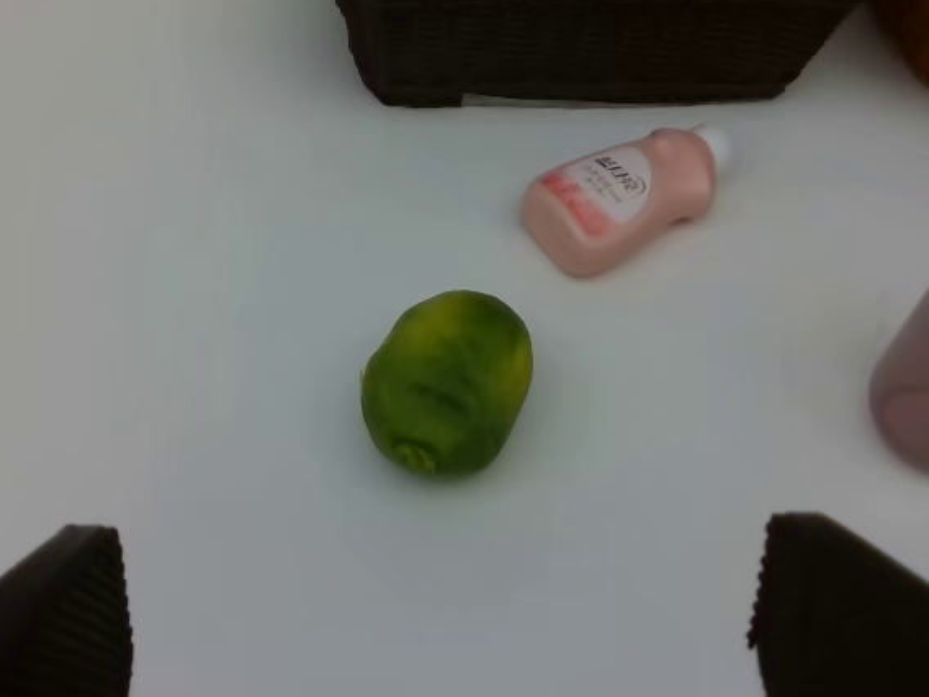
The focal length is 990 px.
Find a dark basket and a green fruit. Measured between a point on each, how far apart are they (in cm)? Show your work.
Dark basket: at (602, 2), depth: about 44.5 cm
Green fruit: at (447, 383), depth: about 35.7 cm
Offset in the image plane: about 17.9 cm
Depth offset = 44.5 - 35.7 = 8.8 cm
Distance = sqrt(offset in the image plane^2 + depth offset^2) = sqrt(17.9^2 + 8.8^2) = 19.9 cm
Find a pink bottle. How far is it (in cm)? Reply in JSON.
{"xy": [622, 202], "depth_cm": 43.5}
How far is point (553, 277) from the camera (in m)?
0.451
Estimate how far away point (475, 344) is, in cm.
36.5
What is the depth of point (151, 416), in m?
0.397
